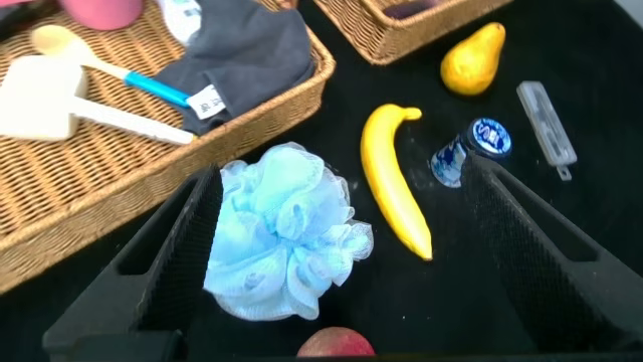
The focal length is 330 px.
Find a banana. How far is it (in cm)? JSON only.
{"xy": [389, 187], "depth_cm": 33.6}
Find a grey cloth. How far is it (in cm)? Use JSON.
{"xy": [246, 56], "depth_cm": 33.9}
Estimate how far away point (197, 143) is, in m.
0.271
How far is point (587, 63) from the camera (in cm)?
52.2
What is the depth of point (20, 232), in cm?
22.2
